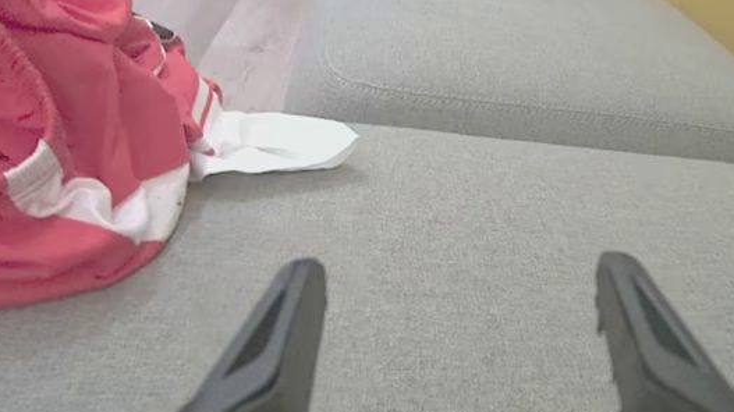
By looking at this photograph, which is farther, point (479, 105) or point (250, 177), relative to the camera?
point (479, 105)

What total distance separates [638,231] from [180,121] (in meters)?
0.252

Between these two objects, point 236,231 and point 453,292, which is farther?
point 236,231

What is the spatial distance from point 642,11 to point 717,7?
0.606ft

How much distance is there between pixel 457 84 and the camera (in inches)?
25.61

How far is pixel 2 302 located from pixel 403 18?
1.787ft

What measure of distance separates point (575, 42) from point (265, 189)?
0.477m

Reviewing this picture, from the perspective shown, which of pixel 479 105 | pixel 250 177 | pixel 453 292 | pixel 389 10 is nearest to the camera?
pixel 453 292

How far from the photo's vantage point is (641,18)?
33.43 inches

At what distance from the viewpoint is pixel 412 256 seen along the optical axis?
0.333 m

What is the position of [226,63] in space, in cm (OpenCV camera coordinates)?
(-29.7, -30.7, 151.8)

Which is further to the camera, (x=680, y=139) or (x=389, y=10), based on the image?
(x=389, y=10)

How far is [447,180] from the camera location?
0.407 m

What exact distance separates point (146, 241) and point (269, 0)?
1736 millimetres

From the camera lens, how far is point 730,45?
0.933m

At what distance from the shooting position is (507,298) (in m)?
0.310

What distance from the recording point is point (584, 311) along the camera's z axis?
0.305 meters

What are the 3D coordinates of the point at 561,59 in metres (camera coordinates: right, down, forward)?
(0.203, -0.154, 0.692)

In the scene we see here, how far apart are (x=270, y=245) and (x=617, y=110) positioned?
1.451ft

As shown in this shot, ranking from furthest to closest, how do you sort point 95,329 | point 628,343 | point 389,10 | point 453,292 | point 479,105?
point 389,10
point 479,105
point 453,292
point 95,329
point 628,343

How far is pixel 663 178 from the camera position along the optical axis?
44.6cm

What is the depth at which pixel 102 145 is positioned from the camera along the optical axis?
318 mm

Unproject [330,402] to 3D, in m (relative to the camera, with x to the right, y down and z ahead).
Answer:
(-0.013, 0.073, 0.255)
